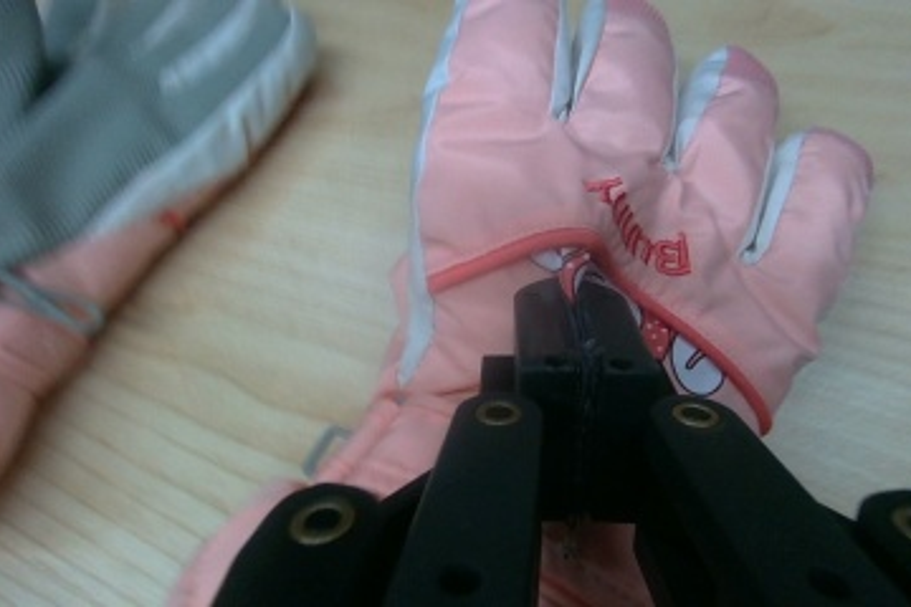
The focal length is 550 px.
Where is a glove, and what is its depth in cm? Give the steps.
Location: (613, 180)
Opposite edges: (414, 222), (815, 338)
Apparent size = sqrt((815 - 414)^2 + (338 - 222)^2) = 417 px
Physical size: about 8.6 cm
Distance from the camera = focal length * physical size / apparent size = 550 * 8.6 / 417 = 11.3 cm
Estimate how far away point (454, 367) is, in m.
0.114
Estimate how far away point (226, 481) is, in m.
0.142
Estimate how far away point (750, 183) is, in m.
0.126
